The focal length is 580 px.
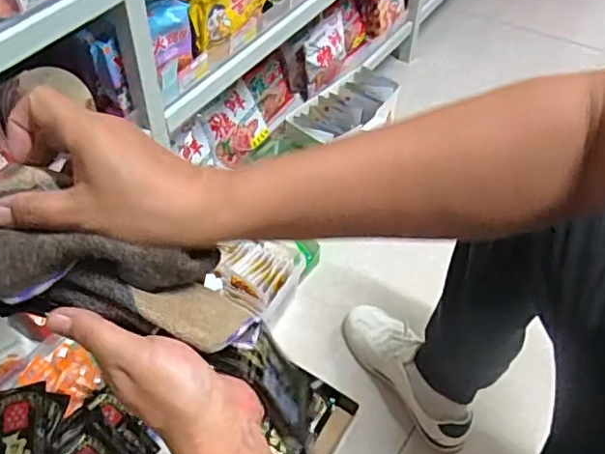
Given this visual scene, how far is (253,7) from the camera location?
0.889 m

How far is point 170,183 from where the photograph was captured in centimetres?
33.7

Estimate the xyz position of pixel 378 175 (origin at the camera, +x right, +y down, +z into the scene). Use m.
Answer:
(0.043, -0.031, 0.353)

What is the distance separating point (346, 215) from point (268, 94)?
853 millimetres

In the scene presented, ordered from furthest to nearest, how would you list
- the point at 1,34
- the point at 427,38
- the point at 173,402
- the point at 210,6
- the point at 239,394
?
the point at 427,38 → the point at 210,6 → the point at 1,34 → the point at 239,394 → the point at 173,402

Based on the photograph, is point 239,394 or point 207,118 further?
point 207,118

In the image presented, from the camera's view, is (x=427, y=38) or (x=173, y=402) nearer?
(x=173, y=402)

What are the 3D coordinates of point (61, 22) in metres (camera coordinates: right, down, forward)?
(-0.258, -0.218, 0.594)

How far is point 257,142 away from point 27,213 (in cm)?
80.1

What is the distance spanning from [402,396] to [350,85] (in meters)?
0.607

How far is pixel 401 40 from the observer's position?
55.58 inches

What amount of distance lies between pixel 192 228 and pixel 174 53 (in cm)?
53.1

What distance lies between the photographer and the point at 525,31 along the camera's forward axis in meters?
1.546

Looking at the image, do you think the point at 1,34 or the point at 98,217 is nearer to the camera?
the point at 98,217

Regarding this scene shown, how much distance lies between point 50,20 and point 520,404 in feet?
2.796

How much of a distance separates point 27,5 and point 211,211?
0.374m

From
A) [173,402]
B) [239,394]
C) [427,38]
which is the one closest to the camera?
[173,402]

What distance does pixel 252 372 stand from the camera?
36.2cm

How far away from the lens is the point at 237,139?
1085 millimetres

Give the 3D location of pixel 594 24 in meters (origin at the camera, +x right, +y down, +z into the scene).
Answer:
(0.721, -0.511, 1.557)

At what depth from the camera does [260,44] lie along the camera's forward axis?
0.942 m

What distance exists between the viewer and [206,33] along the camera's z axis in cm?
83.1

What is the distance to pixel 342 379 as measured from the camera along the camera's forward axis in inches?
37.80
